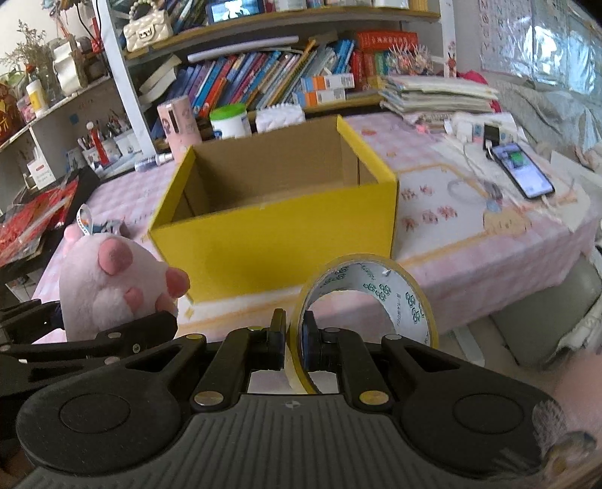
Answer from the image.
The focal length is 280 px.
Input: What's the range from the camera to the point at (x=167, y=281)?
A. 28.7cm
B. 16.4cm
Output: B
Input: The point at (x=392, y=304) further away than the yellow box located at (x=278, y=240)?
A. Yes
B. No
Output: B
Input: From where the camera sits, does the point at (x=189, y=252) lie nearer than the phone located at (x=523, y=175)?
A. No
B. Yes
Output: B
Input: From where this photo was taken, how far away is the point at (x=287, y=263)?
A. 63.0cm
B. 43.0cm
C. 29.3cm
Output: C
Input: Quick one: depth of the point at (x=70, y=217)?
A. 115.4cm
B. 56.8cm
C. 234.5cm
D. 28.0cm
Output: B
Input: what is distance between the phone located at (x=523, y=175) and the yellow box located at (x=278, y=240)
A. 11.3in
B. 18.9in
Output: B
